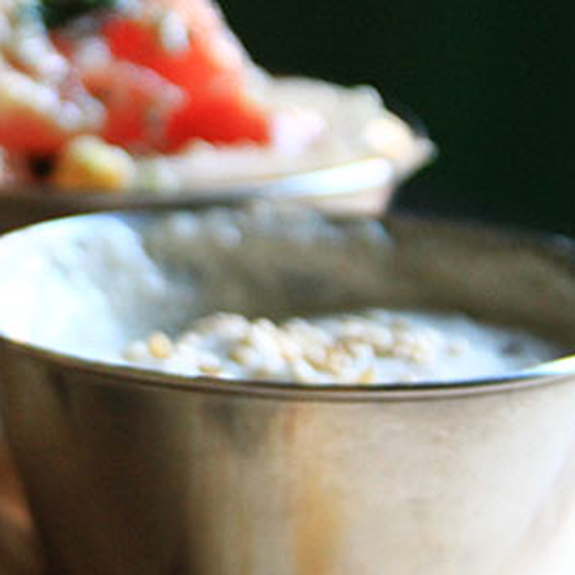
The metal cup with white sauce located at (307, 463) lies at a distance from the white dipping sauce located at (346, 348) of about 2.6 cm.
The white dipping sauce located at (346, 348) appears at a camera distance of 27.5 cm.
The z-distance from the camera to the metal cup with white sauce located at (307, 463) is 25.3 cm.
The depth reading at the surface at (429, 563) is 25.7 cm.
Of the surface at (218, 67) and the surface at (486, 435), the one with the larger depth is the surface at (218, 67).
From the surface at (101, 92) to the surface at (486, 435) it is 10.1 cm.
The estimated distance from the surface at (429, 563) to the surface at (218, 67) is 10.0 cm.
